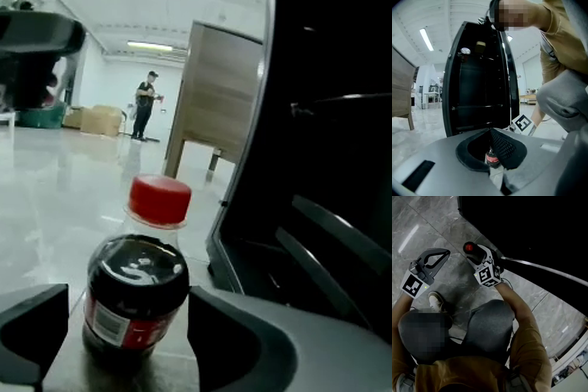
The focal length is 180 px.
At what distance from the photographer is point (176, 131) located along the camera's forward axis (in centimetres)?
84.0

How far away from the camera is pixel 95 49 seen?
3.993m

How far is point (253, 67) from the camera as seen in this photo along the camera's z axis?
795 mm

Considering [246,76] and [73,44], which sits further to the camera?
[246,76]

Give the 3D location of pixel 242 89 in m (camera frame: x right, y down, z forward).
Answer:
(0.244, -0.492, 0.823)

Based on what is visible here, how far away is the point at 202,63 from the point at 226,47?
149mm

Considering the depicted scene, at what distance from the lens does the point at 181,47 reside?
4.482 m

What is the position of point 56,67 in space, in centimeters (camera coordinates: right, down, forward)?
(-11.3, -12.0, 10.6)

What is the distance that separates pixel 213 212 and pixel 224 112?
1.679ft

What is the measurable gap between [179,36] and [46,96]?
18.302 ft

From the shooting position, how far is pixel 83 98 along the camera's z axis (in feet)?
13.749

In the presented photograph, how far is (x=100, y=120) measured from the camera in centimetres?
311.7

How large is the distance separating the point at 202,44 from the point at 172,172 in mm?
632

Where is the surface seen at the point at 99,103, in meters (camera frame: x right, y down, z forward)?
(-3.042, -3.236, 5.051)

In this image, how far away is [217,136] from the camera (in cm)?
87.6

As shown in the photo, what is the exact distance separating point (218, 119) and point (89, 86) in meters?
5.601

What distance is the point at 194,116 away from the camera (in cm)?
82.8

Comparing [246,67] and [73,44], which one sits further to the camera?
[246,67]

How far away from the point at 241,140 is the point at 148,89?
3.708 metres

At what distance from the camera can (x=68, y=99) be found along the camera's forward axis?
3.793 metres
